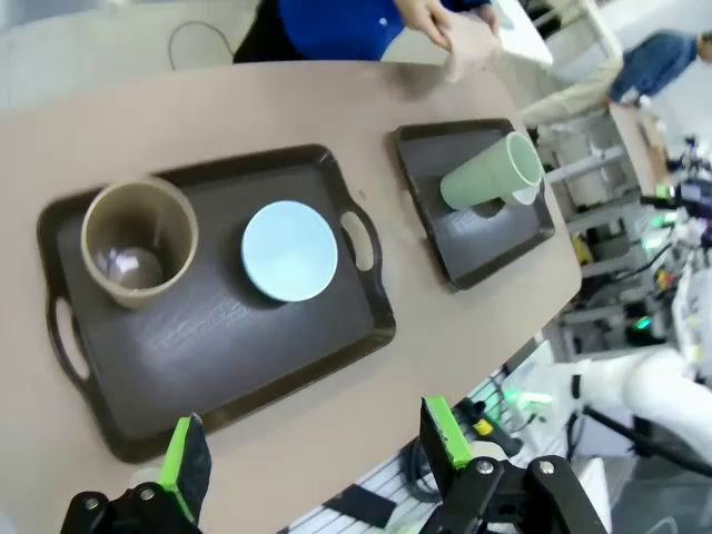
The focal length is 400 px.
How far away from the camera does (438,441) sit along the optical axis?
4.44 inches

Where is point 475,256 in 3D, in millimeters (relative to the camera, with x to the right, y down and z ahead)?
(225, -35, 685)

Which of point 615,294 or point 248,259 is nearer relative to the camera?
point 248,259

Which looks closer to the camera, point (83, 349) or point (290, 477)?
point (83, 349)

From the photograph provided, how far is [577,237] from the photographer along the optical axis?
7.207 ft

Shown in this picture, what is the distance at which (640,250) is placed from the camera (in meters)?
1.74

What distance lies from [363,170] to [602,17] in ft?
10.41

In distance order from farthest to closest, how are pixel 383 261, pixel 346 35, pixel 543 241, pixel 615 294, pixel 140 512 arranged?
pixel 615 294 → pixel 543 241 → pixel 346 35 → pixel 383 261 → pixel 140 512

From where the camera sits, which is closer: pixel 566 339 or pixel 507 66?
pixel 566 339

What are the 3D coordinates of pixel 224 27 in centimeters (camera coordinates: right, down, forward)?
(-54.0, -108.8, 148.0)

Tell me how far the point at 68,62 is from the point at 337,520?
1688 mm

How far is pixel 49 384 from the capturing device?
328 mm

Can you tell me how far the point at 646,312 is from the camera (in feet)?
5.84

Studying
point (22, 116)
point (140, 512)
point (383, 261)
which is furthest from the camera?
point (383, 261)

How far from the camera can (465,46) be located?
0.57m

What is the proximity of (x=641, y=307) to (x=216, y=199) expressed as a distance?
7.371 feet

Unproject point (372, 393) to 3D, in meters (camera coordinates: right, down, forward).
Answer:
(0.033, 0.159, 0.532)

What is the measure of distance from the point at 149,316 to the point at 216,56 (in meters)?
1.45

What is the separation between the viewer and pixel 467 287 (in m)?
0.62

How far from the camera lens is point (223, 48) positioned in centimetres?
146.2

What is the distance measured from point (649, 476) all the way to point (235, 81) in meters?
3.92

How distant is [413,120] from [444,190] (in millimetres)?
142

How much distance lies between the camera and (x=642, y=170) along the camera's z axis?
62.36 inches
